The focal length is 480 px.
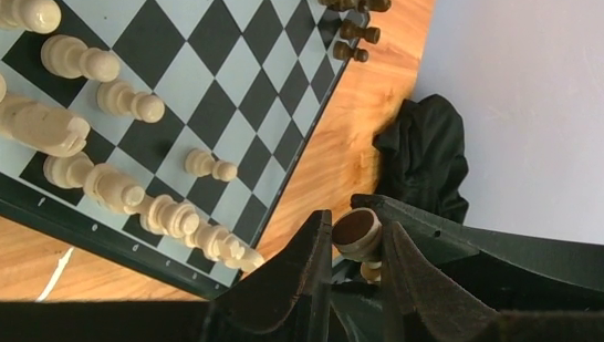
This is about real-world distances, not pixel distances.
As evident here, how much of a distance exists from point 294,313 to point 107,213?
189 mm

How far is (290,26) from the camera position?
0.326 meters

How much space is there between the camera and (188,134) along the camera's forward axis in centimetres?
27.1

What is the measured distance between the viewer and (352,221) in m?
0.146

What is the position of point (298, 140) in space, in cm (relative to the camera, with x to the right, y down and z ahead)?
(-0.2, -2.5, 38.6)

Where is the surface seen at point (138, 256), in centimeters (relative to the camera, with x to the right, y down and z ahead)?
(-8.6, 4.5, 26.6)

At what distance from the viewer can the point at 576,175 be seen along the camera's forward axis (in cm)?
64.9

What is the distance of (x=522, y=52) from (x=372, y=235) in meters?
0.633

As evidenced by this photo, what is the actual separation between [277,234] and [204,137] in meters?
0.176

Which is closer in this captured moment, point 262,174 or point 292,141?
point 262,174

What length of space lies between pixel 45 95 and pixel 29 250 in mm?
77

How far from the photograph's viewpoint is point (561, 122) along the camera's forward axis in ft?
2.126

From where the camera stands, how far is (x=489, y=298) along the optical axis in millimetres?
188

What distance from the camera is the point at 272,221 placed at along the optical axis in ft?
1.383

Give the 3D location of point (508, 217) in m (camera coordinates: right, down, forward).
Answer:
(0.318, 0.072, 0.705)

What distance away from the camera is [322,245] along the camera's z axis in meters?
0.111

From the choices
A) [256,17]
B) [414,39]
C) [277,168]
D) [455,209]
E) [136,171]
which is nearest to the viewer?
[136,171]

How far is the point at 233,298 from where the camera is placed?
0.269 ft

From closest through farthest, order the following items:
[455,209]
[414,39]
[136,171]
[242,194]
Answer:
[136,171]
[242,194]
[414,39]
[455,209]

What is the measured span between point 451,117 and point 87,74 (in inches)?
22.39

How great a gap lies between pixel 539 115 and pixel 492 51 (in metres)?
0.117

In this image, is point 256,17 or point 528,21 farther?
point 528,21
